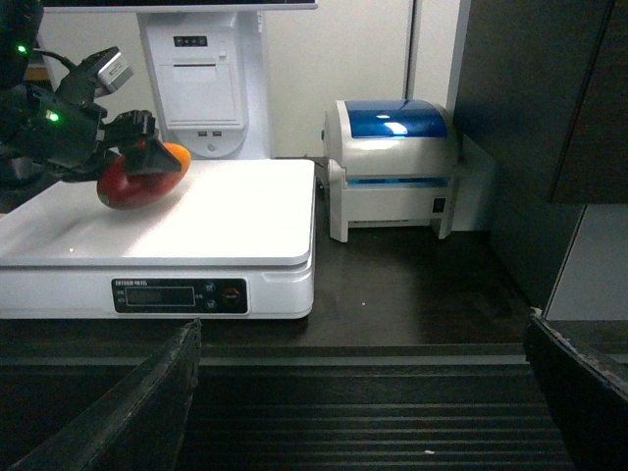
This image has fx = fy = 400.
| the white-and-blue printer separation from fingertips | 0.435 m |
